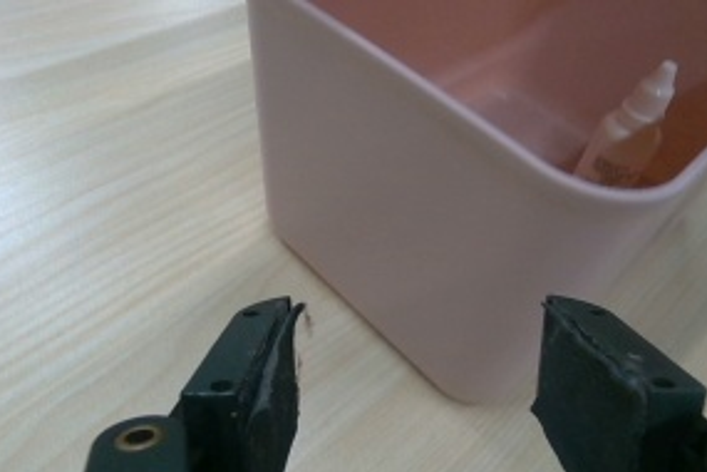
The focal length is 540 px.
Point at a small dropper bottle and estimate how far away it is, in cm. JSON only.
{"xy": [626, 118], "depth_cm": 25.5}
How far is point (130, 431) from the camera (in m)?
0.068
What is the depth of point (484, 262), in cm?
16.3
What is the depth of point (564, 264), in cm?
14.6
